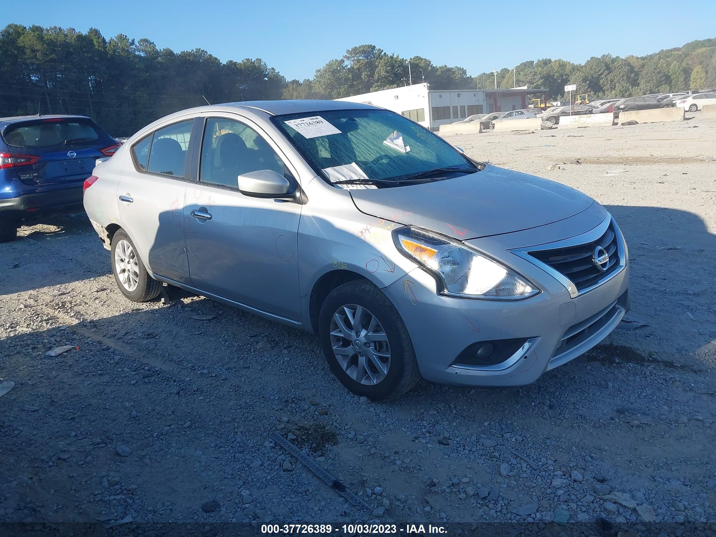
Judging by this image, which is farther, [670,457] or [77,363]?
[77,363]

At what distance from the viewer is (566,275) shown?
3080 mm

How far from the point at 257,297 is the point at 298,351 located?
0.58 meters

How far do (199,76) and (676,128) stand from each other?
47.6 m

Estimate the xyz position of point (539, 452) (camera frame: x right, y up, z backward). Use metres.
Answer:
(0.93, -0.95, -2.94)

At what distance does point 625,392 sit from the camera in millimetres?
3426

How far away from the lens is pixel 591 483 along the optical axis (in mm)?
2668

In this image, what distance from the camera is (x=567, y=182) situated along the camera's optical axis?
1071 centimetres

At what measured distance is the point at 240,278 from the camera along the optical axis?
414cm

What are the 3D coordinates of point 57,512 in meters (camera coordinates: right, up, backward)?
(-1.41, -1.15, -2.68)

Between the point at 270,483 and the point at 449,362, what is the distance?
3.63 feet

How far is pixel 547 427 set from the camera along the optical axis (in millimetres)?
3152

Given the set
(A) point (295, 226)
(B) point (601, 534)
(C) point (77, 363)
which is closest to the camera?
(B) point (601, 534)

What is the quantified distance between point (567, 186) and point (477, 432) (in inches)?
79.0

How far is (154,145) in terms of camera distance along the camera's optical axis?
16.6 ft

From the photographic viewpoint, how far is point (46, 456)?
3.13m

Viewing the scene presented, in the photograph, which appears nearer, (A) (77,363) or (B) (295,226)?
(B) (295,226)

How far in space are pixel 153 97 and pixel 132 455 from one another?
2216 inches

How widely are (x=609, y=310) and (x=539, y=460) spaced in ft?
3.64

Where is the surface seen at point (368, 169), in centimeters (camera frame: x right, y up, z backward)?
(7, 68, -390)

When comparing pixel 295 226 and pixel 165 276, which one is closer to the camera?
pixel 295 226

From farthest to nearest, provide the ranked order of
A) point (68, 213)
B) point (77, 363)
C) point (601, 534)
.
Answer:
point (68, 213)
point (77, 363)
point (601, 534)

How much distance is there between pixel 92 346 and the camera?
468 cm
